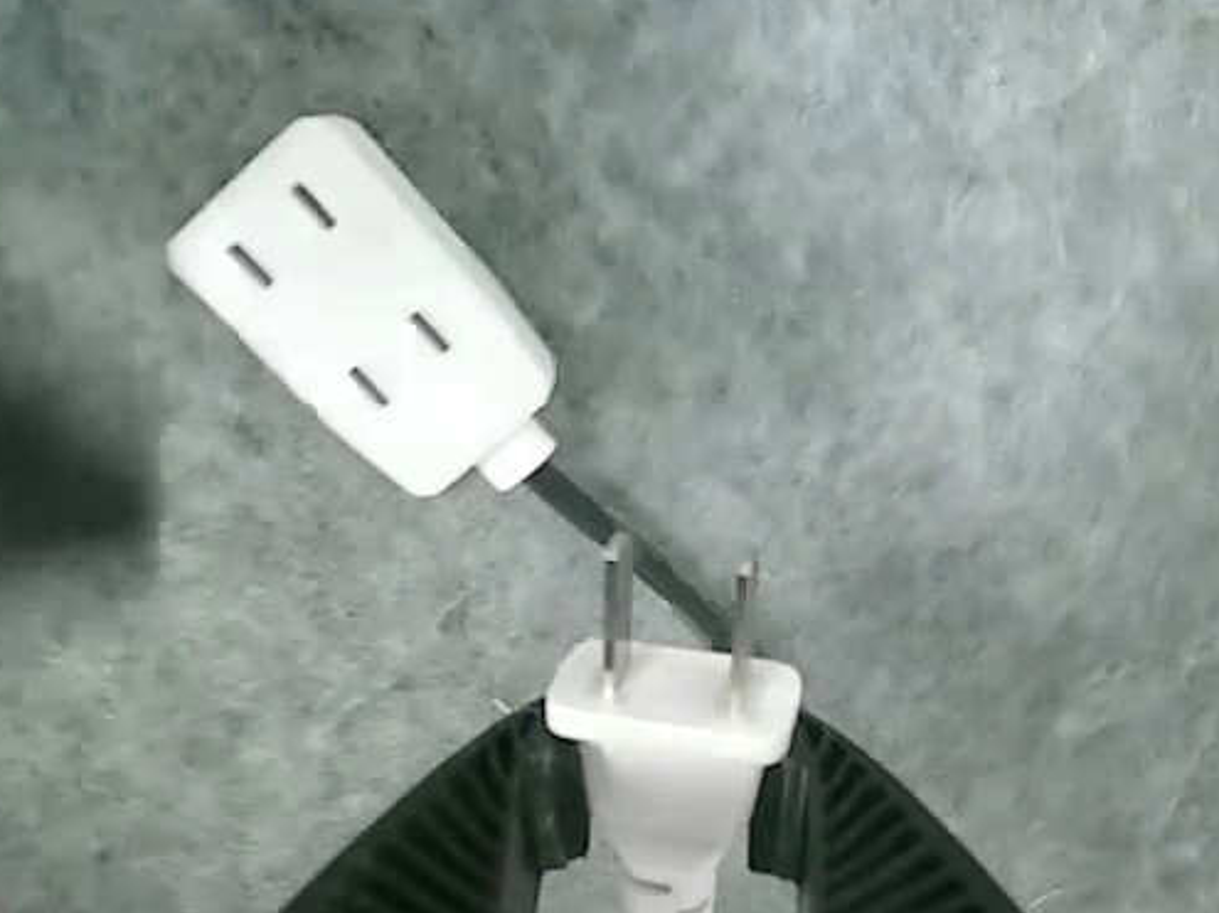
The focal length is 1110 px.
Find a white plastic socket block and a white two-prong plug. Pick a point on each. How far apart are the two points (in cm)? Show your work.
White plastic socket block: at (321, 254), depth ≈ 15.5 cm
White two-prong plug: at (680, 727), depth ≈ 11.7 cm
Offset in the image plane ≈ 7.9 cm
Depth offset = 15.5 − 11.7 = 3.8 cm
Straight-line distance = √(offset in the image plane² + depth offset²) = √(7.9² + 3.8²) = 8.8 cm
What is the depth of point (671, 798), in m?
0.123
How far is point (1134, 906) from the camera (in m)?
0.232
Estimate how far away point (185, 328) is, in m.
0.173
